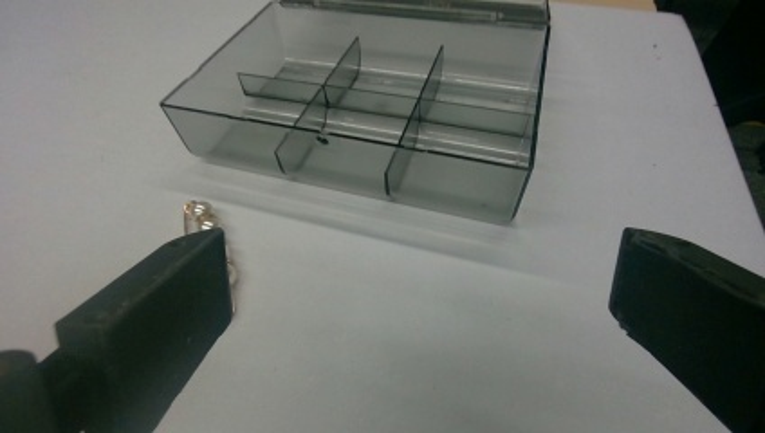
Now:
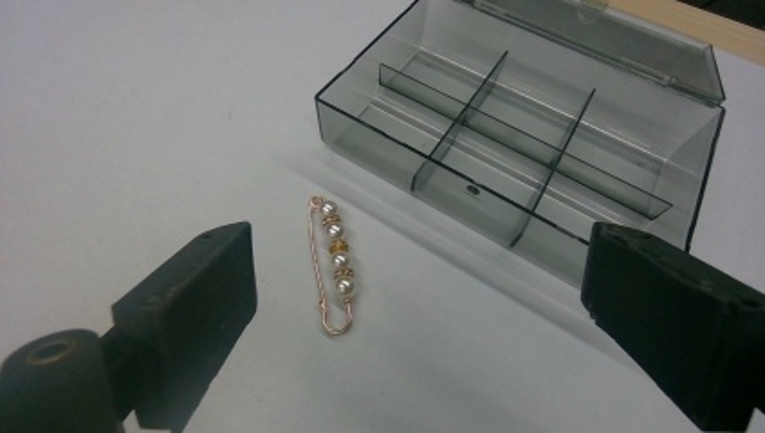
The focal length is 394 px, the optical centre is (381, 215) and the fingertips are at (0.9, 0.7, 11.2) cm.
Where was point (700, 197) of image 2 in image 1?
[539, 102]
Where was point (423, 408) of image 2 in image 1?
[322, 372]
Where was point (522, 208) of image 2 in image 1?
[386, 143]
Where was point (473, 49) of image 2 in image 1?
[332, 49]
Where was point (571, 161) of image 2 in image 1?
[436, 109]
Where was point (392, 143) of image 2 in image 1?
[249, 123]
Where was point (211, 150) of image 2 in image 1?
[83, 193]
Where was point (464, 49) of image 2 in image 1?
[324, 52]
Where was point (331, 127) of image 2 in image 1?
[194, 133]
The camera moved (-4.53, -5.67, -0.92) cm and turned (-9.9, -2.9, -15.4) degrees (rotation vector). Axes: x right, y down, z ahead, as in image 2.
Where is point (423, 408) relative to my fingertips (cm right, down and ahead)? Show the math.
In image 1: (322, 372)
Lens distortion: small
Corrected for the turn = (322, 372) rotated by (9.9, 2.9, 15.4) degrees = (316, 280)
Parallax in y = 280 - 408 = -128 px
Pixels from centre = 280 - 215 = 65 px
Depth = (focal length * move down - pixels from centre * move ahead) / parallax = (394 * (-5.67) - 65 * (-0.92)) / (-128) = (-2233.98 - (-59.8)) / (-128) = -2174.18 / (-128) = 17.0 cm
Right of the camera = (x - centre x) * depth / focal length = (423 - 381) * 17.0 / 394 = 1.8 cm
Down from the camera = (y - centre y) * depth / focal length = (408 - 215) * 17.0 / 394 = 8.3 cm
From the fingertips = (right, down, depth) - fingertips = (1.8, 8.3, 17.0) - (0.9, 0.7, 11.2) = (0.9, 7.6, 5.8) cm
Is that point where the fingertips would close? no
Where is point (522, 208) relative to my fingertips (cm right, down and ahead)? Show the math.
In image 1: (386, 143)
Lens distortion: small
Corrected for the turn = (386, 143) rotated by (9.9, 2.9, 15.4) degrees = (436, 77)
Parallax in y = 77 - 208 = -131 px
Pixels from centre = 77 - 215 = -138 px
Depth = (focal length * move down - pixels from centre * move ahead) / parallax = (394 * (-5.67) - (-138) * (-0.92)) / (-131) = (-2233.98 - 126.96) / (-131) = -2360.94 / (-131) = 18.0 cm
Right of the camera = (x - centre x) * depth / focal length = (522 - 381) * 18.0 / 394 = 6.4 cm
Down from the camera = (y - centre y) * depth / focal length = (208 - 215) * 18.0 / 394 = -0.3 cm
From the fingertips = (right, down, depth) - fingertips = (6.4, -0.3, 18.0) - (0.9, 0.7, 11.2) = (5.5, -1.0, 6.8) cm
Is that point where the fingertips would close? no
